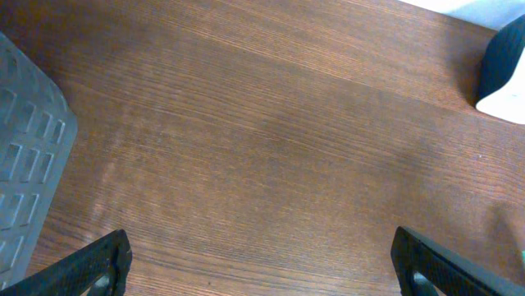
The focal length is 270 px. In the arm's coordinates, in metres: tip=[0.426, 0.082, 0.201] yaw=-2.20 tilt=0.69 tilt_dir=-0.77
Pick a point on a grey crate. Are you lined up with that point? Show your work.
Grey crate: pixel (37, 116)
Going straight down, the gripper lands at: (241, 219)
Error right in the image ≈ -0.169 m
Error up in the image ≈ 0.083 m
Image right, in the arm's axes = (cos(yaw), sin(yaw)) = (cos(-2.20), sin(-2.20)) = (-0.589, -0.808)
Image up, in the arm's axes = (-sin(yaw), cos(yaw)) = (0.808, -0.589)
Move = error right × image right + error up × image up = -0.169 × (-0.589, -0.808) + 0.083 × (0.808, -0.589) = (0.167, 0.088) m
New position = tip + move = (0.426, 0.082) + (0.167, 0.088) = (0.593, 0.170) m
Length of the move = √(0.167² + 0.088²) = 0.189 m
Lined up (within 0.02 m)? 0.189 ≥ 0.02, so no
